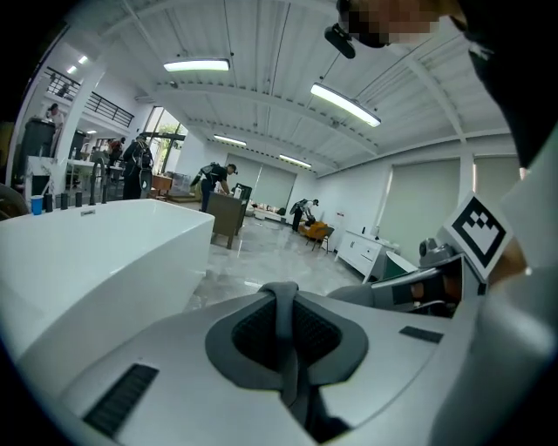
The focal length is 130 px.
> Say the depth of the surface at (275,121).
2884 mm.
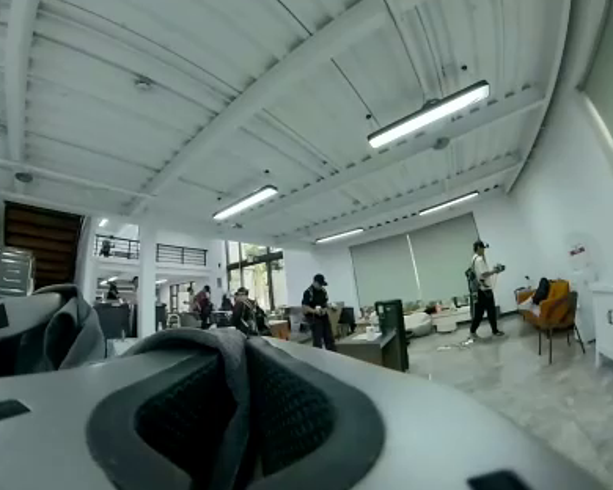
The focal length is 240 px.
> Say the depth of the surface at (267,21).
1153 mm.
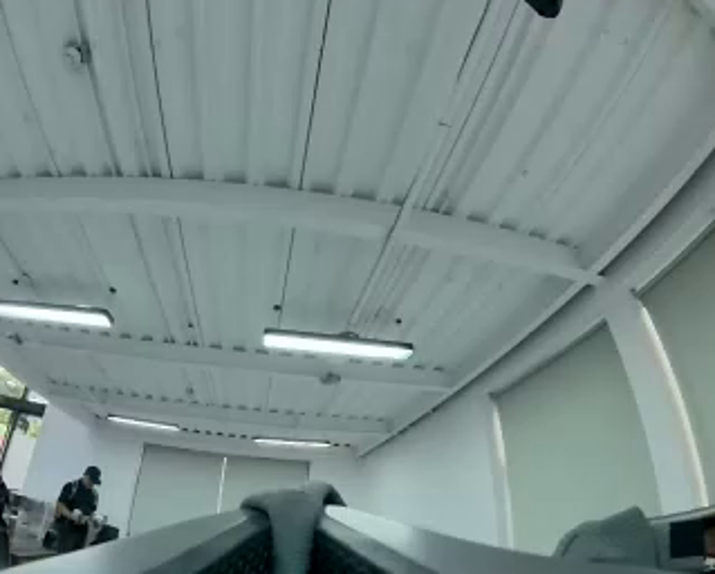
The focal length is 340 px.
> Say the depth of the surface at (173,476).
4334 mm.
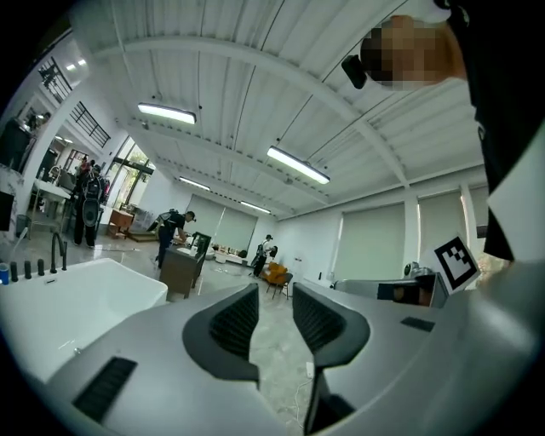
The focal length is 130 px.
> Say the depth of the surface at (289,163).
2007 mm.
